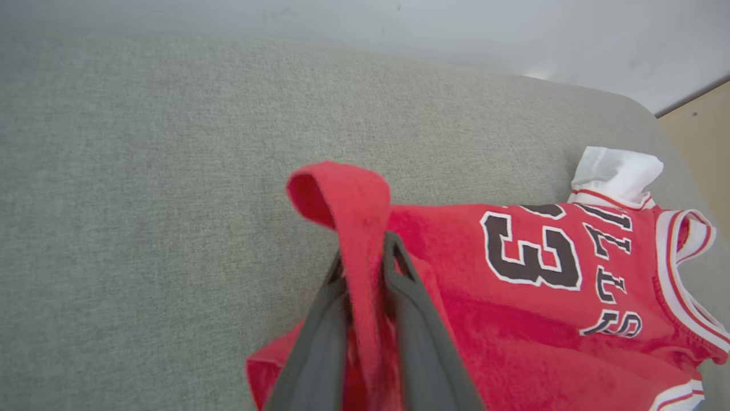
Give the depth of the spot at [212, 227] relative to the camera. Roughly 0.147 m
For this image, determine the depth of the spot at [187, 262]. Roughly 0.136 m
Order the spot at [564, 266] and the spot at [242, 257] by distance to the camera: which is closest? The spot at [242, 257]
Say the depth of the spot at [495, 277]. Roughly 0.160 m
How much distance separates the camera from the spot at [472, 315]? Roughly 0.157 m
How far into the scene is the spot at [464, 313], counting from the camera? Roughly 0.156 m
